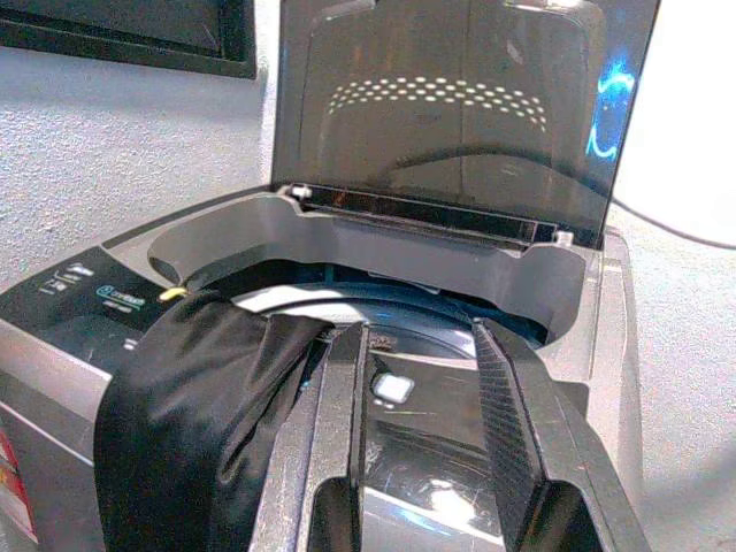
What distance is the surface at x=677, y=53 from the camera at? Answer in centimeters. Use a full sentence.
The camera sees the surface at x=677, y=53 at a depth of 53.3 centimetres.
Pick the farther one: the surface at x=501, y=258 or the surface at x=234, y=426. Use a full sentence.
Of the surface at x=501, y=258 and the surface at x=234, y=426, the more distant from the viewpoint is the surface at x=501, y=258.
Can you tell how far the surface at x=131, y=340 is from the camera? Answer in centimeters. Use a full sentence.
Seen from the camera, the surface at x=131, y=340 lies at a depth of 30.0 centimetres.
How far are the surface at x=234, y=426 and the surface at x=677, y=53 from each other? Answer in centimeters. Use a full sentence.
Taking depth into account, the surface at x=234, y=426 and the surface at x=677, y=53 are 61.3 centimetres apart.
